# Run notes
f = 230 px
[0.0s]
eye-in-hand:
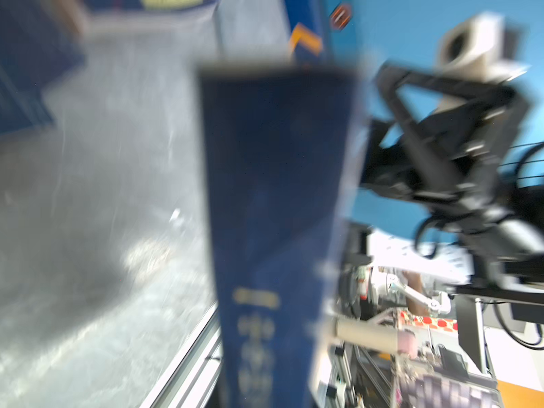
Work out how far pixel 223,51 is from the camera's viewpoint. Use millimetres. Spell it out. Three hundred twenty-four millimetres.
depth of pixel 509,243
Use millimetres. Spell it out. Two hundred six millimetres.
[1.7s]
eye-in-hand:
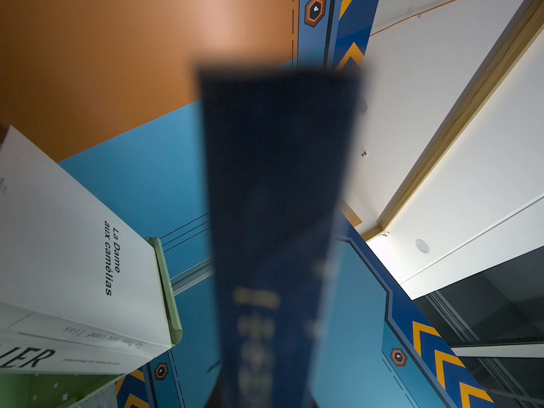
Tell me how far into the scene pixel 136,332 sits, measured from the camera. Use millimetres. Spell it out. Two hundred sixty-seven millimetres.
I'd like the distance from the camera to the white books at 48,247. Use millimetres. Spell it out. One hundred ninety-four millimetres.
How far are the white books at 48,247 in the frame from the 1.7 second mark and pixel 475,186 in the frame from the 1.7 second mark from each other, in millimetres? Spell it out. One thousand nine hundred ninety-four millimetres.
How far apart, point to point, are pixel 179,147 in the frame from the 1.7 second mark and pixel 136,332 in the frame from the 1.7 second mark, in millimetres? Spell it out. Three hundred fourteen millimetres.
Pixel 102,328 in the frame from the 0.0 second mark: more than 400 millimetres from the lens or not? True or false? False.
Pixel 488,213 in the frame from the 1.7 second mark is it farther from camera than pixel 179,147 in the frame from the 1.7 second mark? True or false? True.
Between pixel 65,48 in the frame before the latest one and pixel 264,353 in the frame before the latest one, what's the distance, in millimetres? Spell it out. Two hundred thirty-five millimetres.
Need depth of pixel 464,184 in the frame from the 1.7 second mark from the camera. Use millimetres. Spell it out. One thousand five hundred seventy-six millimetres.
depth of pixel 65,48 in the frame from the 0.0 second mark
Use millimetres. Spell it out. One hundred sixty-two millimetres.
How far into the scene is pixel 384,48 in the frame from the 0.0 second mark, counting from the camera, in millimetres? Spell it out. Five hundred twenty-one millimetres.
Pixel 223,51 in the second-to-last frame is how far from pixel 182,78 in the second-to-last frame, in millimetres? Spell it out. Ninety-nine millimetres.
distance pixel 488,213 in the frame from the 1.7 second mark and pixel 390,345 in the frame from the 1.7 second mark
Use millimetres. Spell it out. One thousand three hundred thirty-eight millimetres.
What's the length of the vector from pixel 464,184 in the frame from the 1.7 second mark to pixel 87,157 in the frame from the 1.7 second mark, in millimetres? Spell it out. One thousand nine hundred eighty-eight millimetres.
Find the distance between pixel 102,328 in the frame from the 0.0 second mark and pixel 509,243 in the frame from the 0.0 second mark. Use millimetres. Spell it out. Three hundred fifty millimetres.
